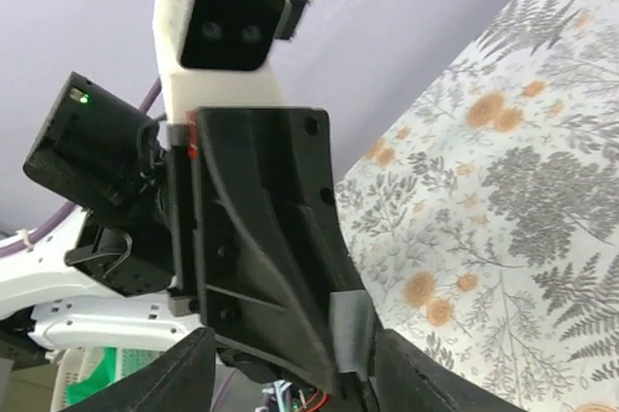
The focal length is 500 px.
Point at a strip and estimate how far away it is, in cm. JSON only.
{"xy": [349, 329], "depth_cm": 18.5}
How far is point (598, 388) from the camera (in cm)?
34.9
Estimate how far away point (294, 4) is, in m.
0.206
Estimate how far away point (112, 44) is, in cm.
58.4
